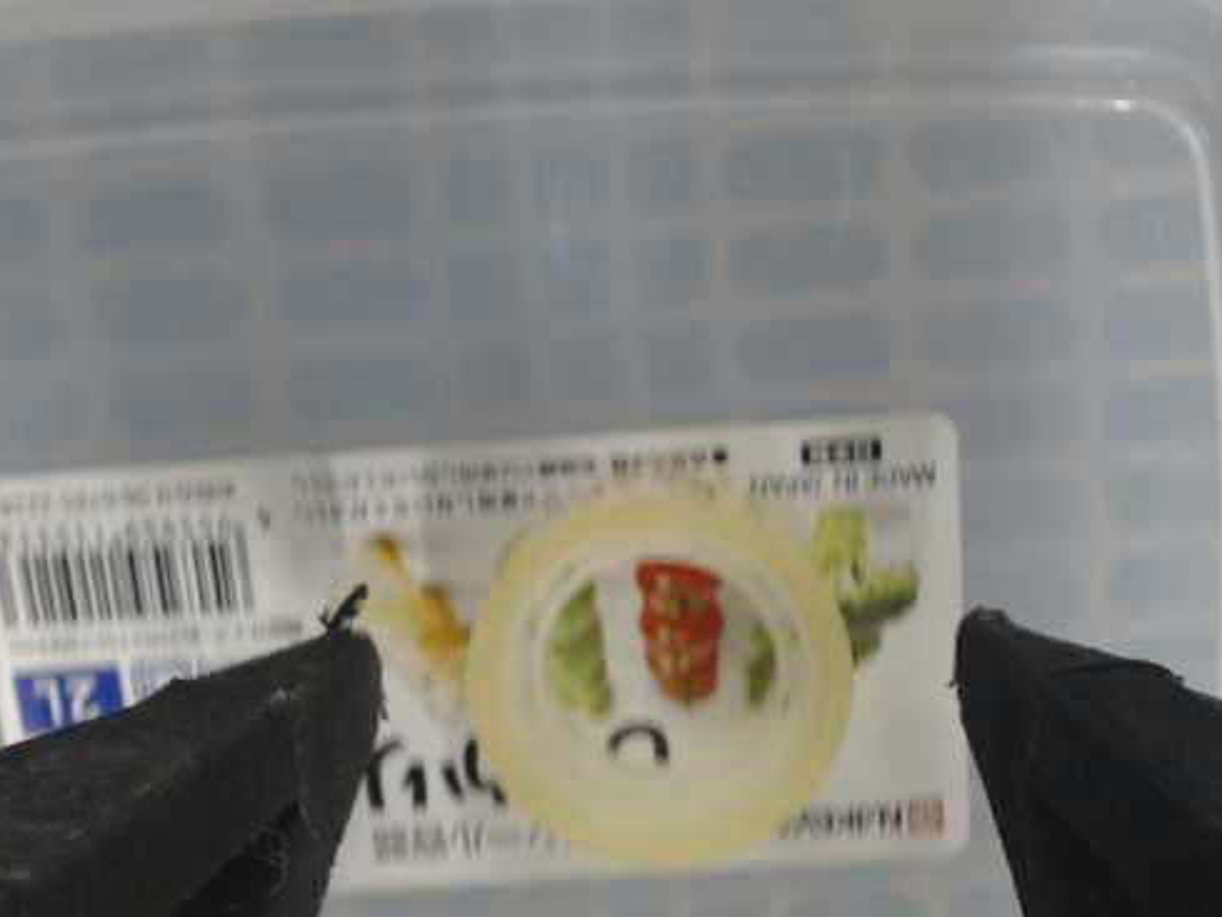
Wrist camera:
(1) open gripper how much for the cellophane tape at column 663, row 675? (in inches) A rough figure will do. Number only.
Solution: 2
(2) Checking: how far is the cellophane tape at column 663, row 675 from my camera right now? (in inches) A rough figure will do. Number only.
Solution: 7
